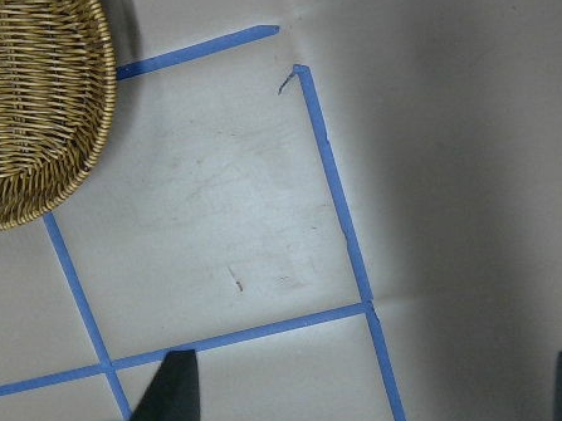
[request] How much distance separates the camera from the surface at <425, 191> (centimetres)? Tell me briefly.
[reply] Relative to the camera, the surface at <425, 191> sits at a depth of 45.2 centimetres.
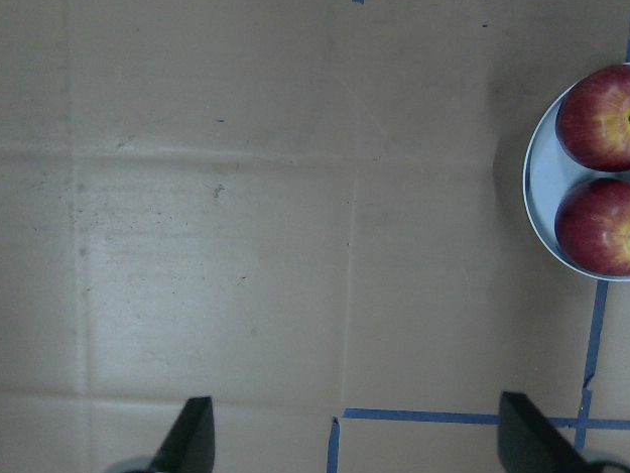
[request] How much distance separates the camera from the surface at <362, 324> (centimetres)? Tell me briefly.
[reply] Relative to the camera, the surface at <362, 324> sits at a depth of 43.2 centimetres.
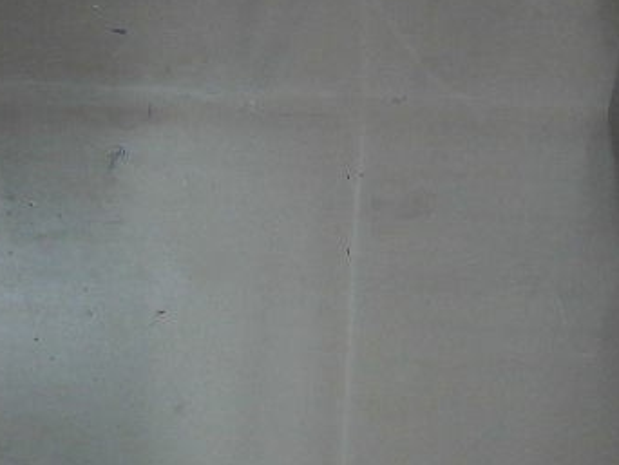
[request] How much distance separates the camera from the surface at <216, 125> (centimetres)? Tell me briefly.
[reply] Relative to the camera, the surface at <216, 125> sits at a depth of 41.3 centimetres.
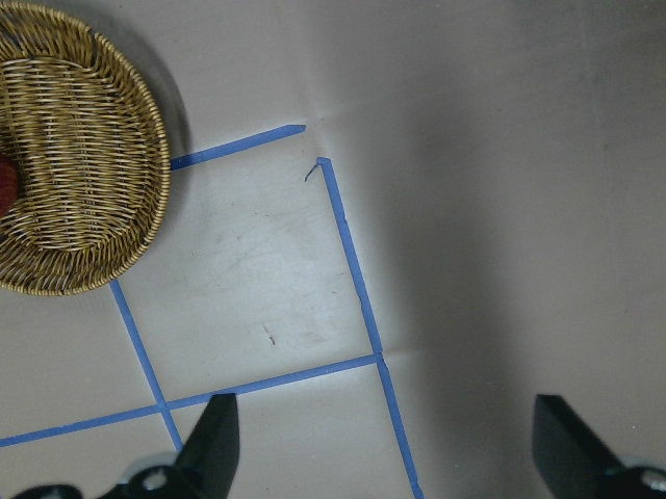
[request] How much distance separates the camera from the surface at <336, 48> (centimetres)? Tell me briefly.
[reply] Relative to the camera, the surface at <336, 48> sits at a depth of 41.8 centimetres.
